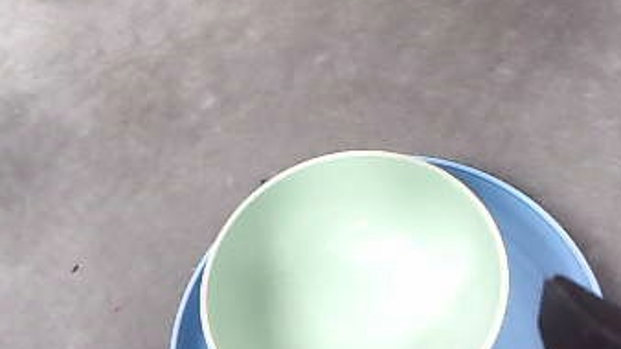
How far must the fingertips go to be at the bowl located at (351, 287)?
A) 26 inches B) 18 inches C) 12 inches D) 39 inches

C

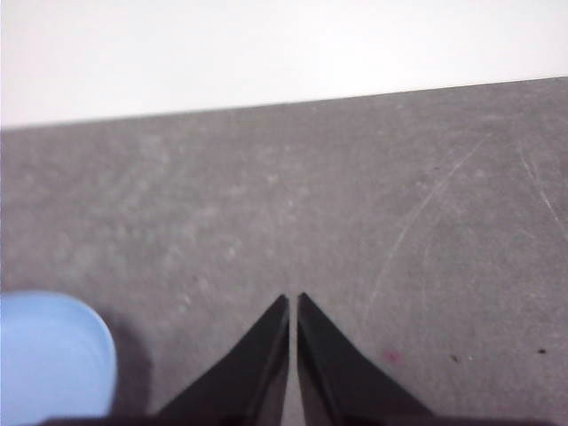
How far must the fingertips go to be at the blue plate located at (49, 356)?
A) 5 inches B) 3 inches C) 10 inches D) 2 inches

C

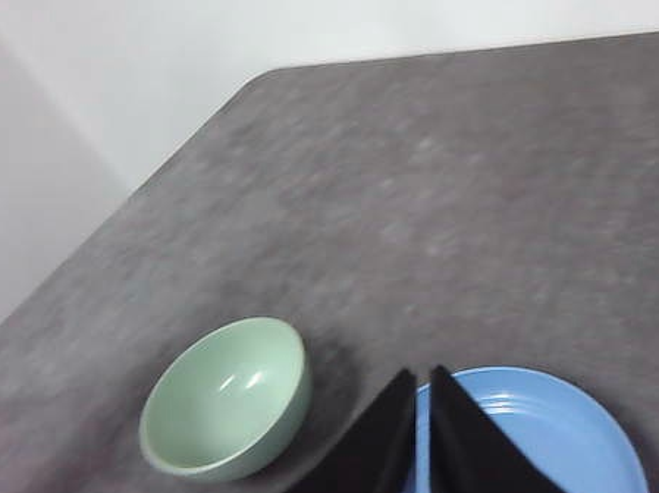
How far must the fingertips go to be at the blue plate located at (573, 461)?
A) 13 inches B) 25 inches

A

